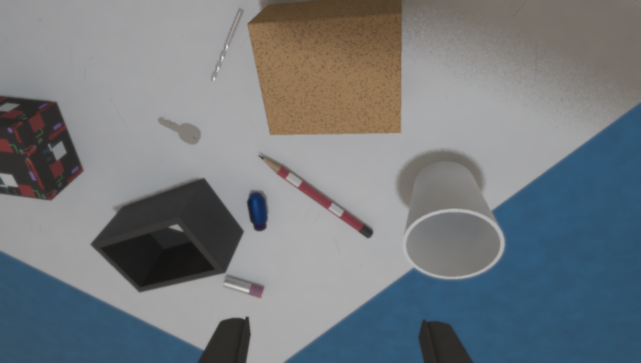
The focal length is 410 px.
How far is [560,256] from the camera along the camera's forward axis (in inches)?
47.33

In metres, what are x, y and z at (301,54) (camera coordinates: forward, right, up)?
(0.277, -0.013, 0.086)

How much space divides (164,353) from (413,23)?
205.8cm

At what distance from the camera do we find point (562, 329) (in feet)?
4.556

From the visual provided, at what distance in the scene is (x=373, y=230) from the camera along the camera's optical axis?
1.427 ft

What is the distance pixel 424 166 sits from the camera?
378mm

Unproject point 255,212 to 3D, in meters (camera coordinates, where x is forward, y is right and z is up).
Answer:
(0.421, -0.067, -0.032)

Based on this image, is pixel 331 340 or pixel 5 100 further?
pixel 331 340

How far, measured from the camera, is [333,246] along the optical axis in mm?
459

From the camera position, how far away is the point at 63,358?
7.078 ft

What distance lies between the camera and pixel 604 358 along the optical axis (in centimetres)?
144.4

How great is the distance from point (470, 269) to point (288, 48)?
0.229m

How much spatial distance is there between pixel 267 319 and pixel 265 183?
0.239 metres

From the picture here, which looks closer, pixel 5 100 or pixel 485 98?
pixel 485 98

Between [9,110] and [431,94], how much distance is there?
389mm

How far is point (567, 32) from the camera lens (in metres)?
0.292

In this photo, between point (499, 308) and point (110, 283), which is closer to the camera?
point (110, 283)
